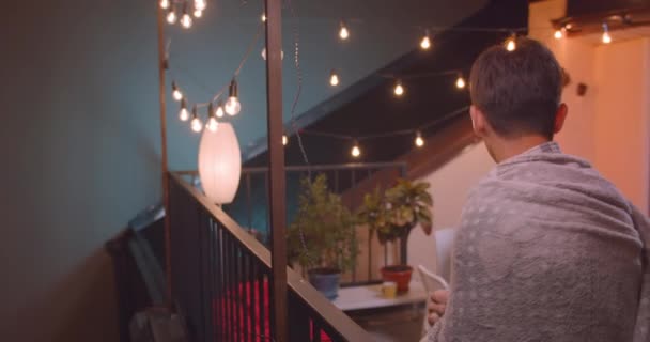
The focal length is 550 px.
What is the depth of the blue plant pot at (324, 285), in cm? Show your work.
Edge pixels: (331, 268), (331, 301)
Real size ≈ 23.6 cm
Apparent size = 301 - 268 = 33 px
Distance = focal length * real size / apparent size = 550 * 23.6 / 33 = 393.3 cm
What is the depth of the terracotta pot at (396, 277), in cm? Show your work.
Edge pixels: (380, 270), (412, 270)
Real size ≈ 24.1 cm
Apparent size = 412 - 380 = 32 px
Distance = focal length * real size / apparent size = 550 * 24.1 / 32 = 414.2 cm
